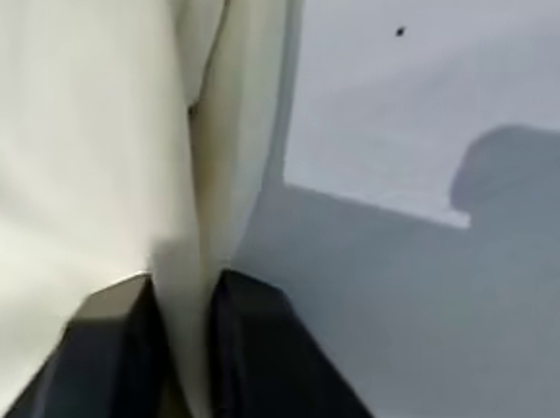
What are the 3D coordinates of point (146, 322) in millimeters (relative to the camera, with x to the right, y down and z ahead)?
(-18, 15, 77)

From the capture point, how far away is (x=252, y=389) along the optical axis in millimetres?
64

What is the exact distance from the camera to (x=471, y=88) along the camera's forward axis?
0.085m

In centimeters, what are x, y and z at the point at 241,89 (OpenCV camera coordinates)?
(-0.6, -1.8, 9.2)

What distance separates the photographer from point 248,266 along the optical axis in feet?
0.288

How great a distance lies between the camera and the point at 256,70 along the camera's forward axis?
0.092m

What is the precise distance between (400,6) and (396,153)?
2.1 centimetres

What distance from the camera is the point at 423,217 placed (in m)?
0.086

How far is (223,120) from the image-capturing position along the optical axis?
0.303ft

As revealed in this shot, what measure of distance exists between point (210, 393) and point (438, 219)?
4.1 cm

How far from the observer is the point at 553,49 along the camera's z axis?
3.23 inches

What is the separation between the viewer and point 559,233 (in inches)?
3.14

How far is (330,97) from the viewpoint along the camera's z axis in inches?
3.57

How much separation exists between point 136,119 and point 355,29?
0.035m

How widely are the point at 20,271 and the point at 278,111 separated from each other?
2.18 inches

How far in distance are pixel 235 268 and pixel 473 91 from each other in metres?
0.041

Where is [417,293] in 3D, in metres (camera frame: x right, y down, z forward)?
(0.020, 0.012, 0.085)

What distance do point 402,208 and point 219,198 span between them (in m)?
0.027
